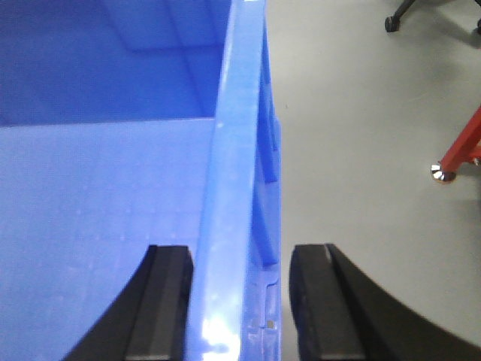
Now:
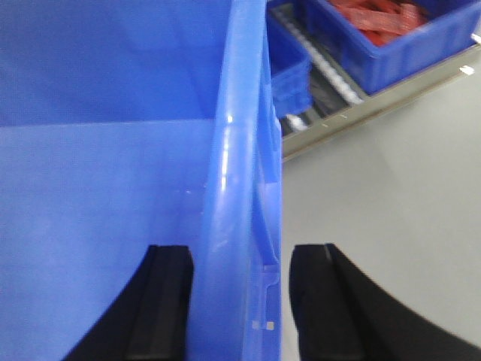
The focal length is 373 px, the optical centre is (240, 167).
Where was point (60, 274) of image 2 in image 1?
[59, 274]
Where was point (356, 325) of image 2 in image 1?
on the gripper
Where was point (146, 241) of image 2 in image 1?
[148, 239]
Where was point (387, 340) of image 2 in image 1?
on the gripper
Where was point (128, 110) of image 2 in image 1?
[128, 111]
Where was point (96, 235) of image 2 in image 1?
[95, 235]
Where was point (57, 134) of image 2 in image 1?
[56, 134]
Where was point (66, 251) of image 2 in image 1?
[65, 252]
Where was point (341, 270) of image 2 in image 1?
on the gripper
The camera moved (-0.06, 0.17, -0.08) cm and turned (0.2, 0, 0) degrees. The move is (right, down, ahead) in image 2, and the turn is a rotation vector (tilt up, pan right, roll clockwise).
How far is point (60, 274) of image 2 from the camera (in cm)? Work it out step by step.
Match in image 1: (59, 274)
Lens distortion: small
With the camera's turn undone = (59, 274) rotated by (-0.2, 0, 0) degrees = (59, 275)
Parallax in x = 59 - 60 = -1 px, too small to triangulate
Depth by eye ≈ 29.9 cm
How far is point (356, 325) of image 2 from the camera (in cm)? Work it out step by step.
Match in image 1: it moves with the camera, so can't triangulate
Depth by eye ≈ 8.0 cm
